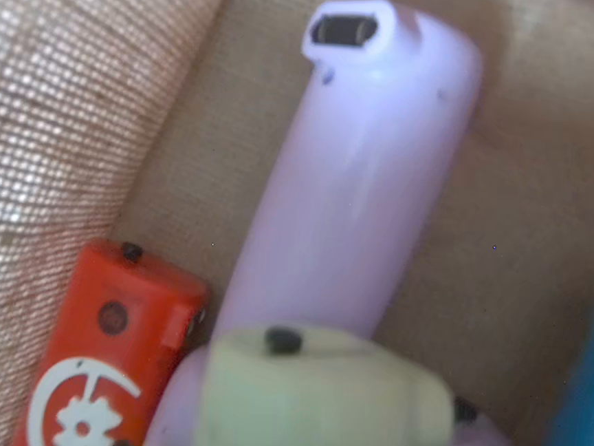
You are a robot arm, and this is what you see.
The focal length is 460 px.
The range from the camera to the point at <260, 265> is 105 mm.
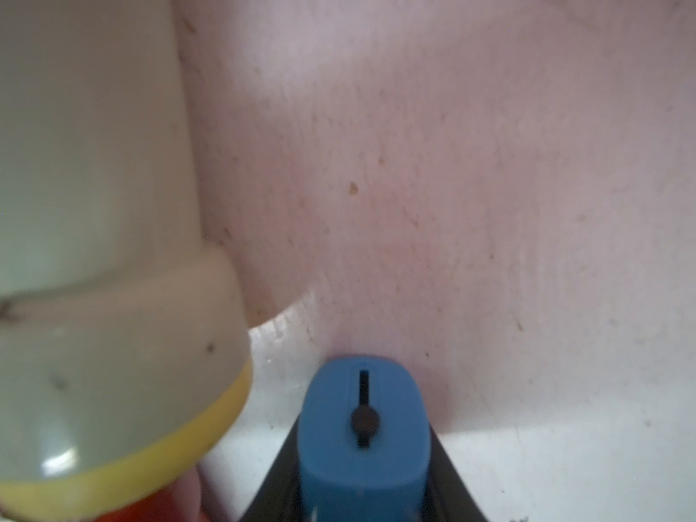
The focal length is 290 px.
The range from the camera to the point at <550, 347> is 80 mm.
